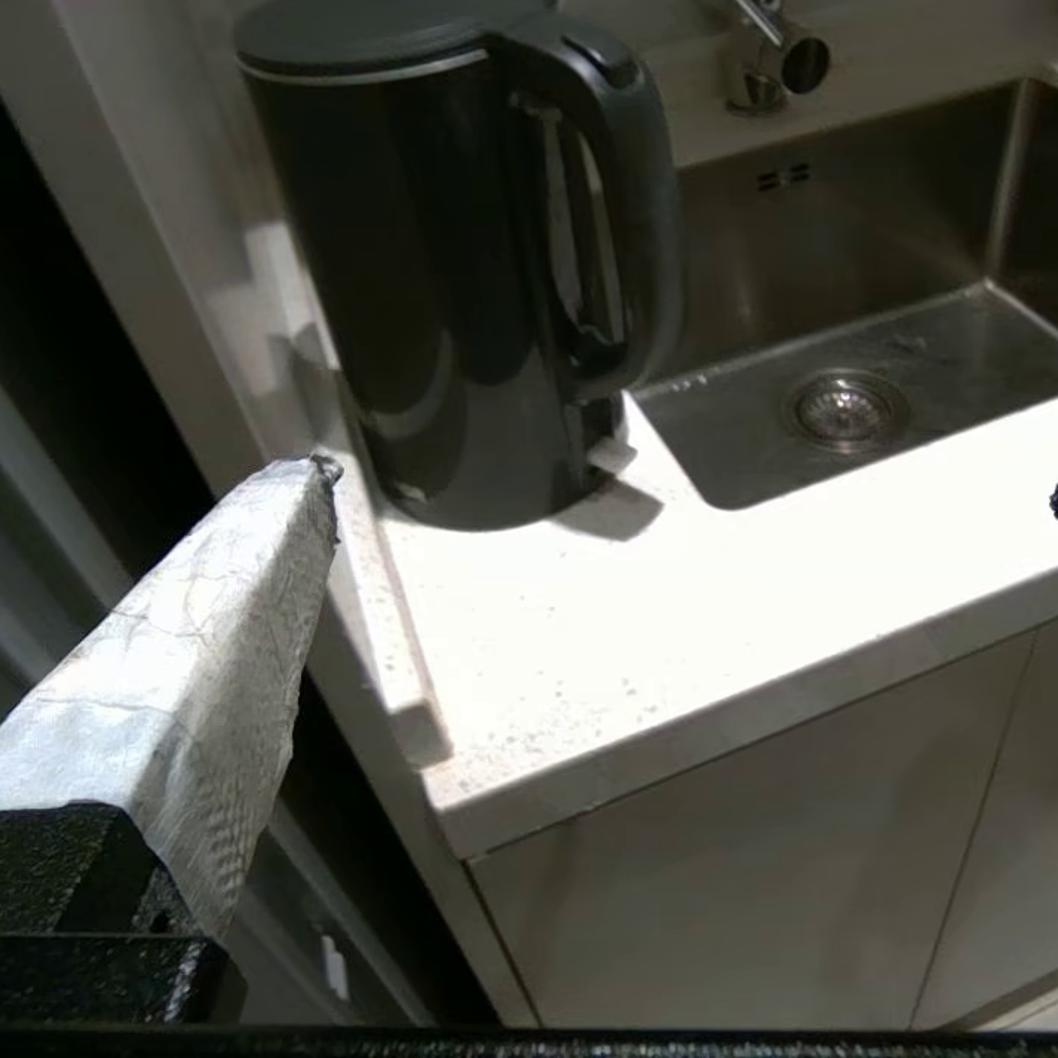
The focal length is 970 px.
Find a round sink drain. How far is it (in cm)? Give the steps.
Position in the image: (848, 410)
Edge pixels: (787, 411), (907, 411)
Size in pixels = 907 - 787 = 120 px
Physical size: about 10.8 cm
Distance = focal length * physical size / size in pixels = 970 * 10.8 / 120 = 87.3 cm
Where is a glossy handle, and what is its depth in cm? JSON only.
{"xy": [564, 61], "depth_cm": 32.5}
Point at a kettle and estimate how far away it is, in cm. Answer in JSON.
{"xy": [432, 91], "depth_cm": 34.3}
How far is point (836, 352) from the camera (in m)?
0.940
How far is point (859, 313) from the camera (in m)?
0.961
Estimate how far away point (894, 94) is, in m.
0.842
